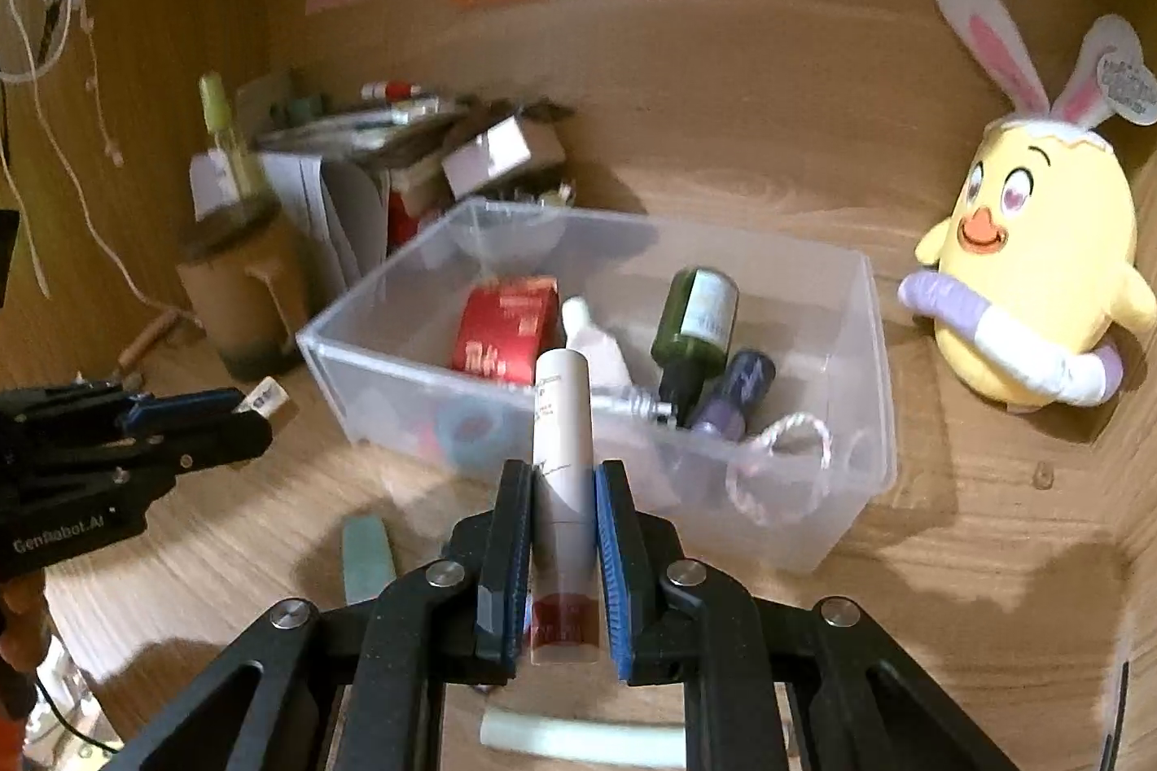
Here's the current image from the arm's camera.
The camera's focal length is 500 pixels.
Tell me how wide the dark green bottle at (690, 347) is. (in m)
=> around 0.038 m
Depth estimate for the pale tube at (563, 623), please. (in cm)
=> around 9.5 cm
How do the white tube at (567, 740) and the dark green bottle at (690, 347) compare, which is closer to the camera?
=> the white tube
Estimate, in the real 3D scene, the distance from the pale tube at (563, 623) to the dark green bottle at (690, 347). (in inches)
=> around 7.1 in
